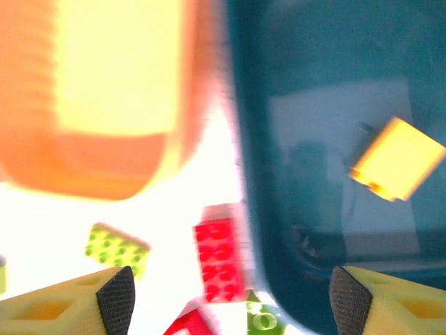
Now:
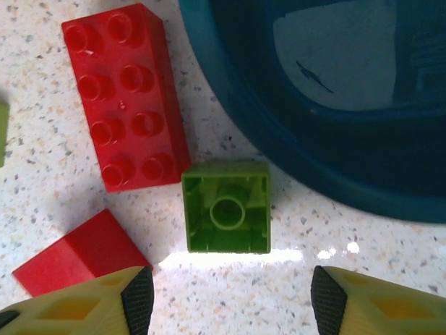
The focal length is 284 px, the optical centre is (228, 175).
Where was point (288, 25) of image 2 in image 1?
[295, 228]
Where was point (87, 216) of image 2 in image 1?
[186, 310]
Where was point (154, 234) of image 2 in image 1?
[223, 324]
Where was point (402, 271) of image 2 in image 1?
out of view
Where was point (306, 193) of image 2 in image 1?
hidden
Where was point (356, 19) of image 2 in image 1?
[328, 229]
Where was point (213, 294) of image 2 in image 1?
out of view
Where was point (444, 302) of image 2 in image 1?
on the gripper
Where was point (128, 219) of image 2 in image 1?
[209, 314]
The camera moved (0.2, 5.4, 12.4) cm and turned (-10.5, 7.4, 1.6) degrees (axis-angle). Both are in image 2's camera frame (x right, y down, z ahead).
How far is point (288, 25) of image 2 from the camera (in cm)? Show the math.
Same point in image 1: (295, 228)
Lens distortion: small
Without the rotation = (295, 228) rotated by (10.5, -7.4, -1.6) degrees = (257, 173)
Disparity in y = 173 − 25 = 148 px
Pixels from centre = 173 − 175 = -2 px
Depth = (focal length × move down − pixels from centre × move ahead) / disparity = (284 × 5.4 − (-2) × 12.4) / 148 = (1533.6 − (-24.8)) / 148 = 1558.4 / 148 = 10.5 cm
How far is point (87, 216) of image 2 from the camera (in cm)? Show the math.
Same point in image 1: (186, 310)
Lens distortion: small
Without the rotation = (186, 310) rotated by (10.5, -7.4, -1.6) degrees = (155, 255)
Disparity in x = 155 − 87 = 68 px
Pixels from centre = 155 − 228 = -73 px
Depth = (focal length × move right − pixels from centre × move ahead) / disparity = (284 × 0.2 − (-73) × 12.4) / 68 = (56.8 − (-905.2)) / 68 = 962 / 68 = 14.1 cm
